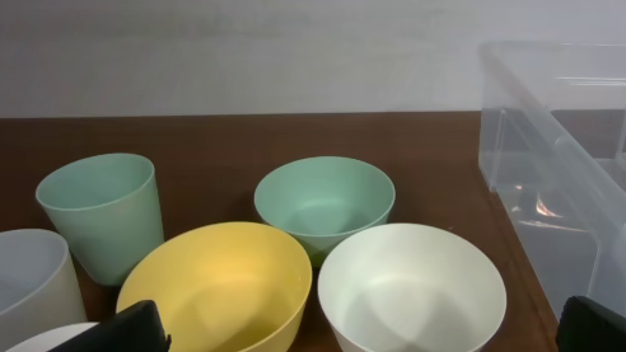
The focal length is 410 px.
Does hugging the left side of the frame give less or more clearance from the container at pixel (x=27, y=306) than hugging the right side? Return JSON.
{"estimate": "less"}

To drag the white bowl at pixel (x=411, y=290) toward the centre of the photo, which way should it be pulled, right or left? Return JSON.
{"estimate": "left"}

